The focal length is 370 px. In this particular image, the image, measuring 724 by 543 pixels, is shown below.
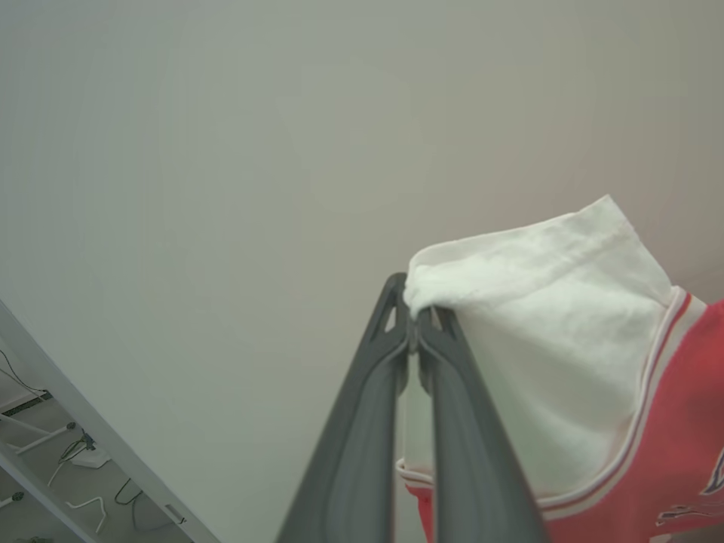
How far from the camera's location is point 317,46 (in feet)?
0.978

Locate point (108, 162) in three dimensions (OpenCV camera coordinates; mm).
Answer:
(-169, -73, 255)

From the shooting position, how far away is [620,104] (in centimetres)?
34.4

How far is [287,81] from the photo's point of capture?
0.299 m

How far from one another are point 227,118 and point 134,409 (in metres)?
0.234

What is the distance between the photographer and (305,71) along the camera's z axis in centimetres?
30.1

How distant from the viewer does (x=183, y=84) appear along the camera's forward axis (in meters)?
0.277

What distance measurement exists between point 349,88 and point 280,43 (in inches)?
2.49

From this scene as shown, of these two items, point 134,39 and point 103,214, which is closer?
point 103,214

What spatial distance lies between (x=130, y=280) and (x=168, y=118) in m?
0.122

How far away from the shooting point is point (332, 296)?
380 mm

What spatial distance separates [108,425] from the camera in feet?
0.979

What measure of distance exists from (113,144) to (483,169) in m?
0.314

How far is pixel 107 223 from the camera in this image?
0.781ft

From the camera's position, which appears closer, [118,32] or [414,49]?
[118,32]

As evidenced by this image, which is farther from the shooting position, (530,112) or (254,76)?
(530,112)

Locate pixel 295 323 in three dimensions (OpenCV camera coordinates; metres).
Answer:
(-0.067, 0.053, 0.386)

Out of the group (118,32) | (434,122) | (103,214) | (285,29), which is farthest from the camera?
(434,122)

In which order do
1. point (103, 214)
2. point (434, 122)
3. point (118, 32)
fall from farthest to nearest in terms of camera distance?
point (434, 122) → point (118, 32) → point (103, 214)

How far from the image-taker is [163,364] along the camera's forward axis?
29.2cm

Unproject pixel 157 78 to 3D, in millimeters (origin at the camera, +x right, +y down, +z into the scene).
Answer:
(-148, -140, 273)

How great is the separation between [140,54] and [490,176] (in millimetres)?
313

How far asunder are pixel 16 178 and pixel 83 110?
0.260 ft
